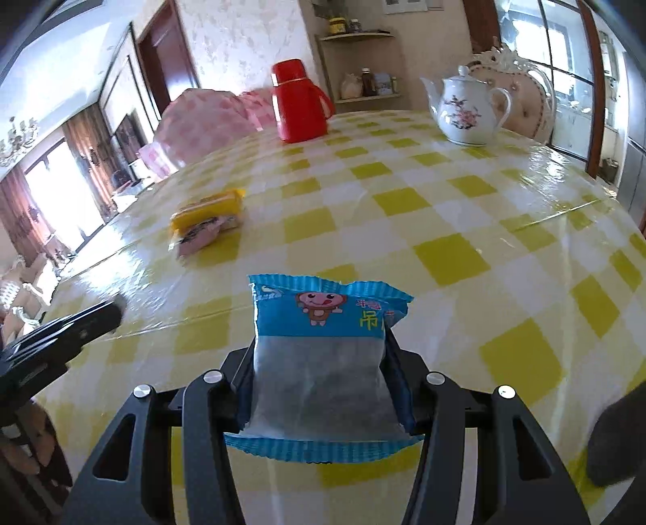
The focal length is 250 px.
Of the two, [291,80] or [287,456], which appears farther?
[291,80]

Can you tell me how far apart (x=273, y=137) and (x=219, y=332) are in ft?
2.342

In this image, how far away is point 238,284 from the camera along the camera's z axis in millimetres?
224

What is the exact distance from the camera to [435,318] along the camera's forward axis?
0.157 m

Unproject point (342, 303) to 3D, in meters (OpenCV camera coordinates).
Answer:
(0.007, 0.014, 0.096)

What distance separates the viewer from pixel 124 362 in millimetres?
174

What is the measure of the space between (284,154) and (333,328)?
0.522 metres

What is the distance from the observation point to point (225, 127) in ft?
3.452

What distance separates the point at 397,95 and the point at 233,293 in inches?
51.40

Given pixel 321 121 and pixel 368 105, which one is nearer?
pixel 321 121

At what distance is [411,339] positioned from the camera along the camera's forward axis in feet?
0.494

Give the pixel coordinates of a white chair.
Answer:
[524,92]

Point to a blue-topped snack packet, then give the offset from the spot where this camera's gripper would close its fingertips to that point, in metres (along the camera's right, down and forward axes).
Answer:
[323,355], offset (-0.002, -0.006, -0.045)

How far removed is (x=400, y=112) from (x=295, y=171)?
22.50 inches

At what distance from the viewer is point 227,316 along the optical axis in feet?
0.646

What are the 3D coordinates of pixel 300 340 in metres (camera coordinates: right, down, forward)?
(-0.009, 0.026, 0.087)

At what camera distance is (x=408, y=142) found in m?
0.439

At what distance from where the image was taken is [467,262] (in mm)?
186

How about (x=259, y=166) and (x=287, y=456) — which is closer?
(x=287, y=456)
